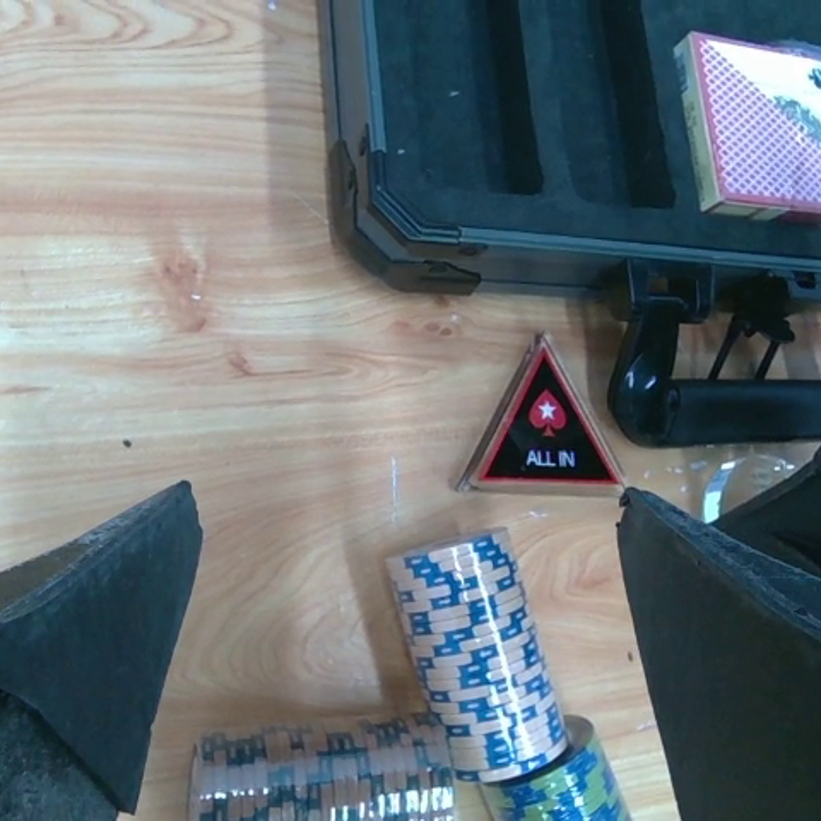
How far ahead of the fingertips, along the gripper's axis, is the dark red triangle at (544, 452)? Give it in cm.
roughly 7.8 centimetres

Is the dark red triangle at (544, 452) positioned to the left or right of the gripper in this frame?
right

